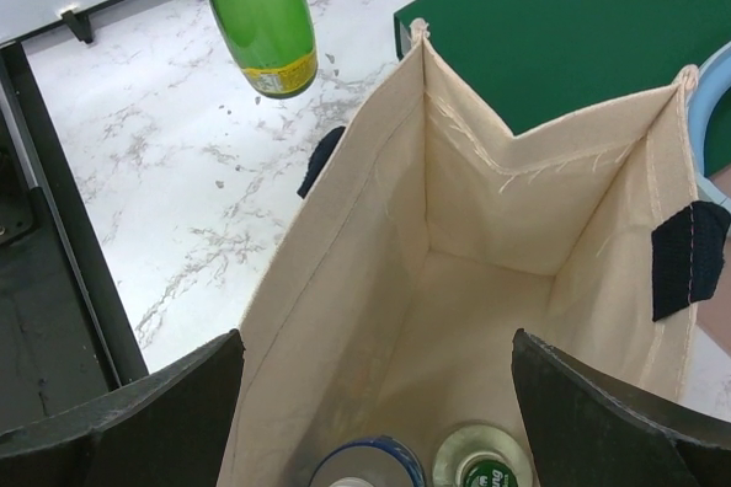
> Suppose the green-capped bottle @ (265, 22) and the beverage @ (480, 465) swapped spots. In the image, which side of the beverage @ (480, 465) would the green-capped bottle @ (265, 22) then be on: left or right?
Right.
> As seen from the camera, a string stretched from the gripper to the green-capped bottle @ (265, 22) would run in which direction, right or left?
Left.
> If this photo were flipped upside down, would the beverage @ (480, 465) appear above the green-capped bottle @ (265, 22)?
Yes.
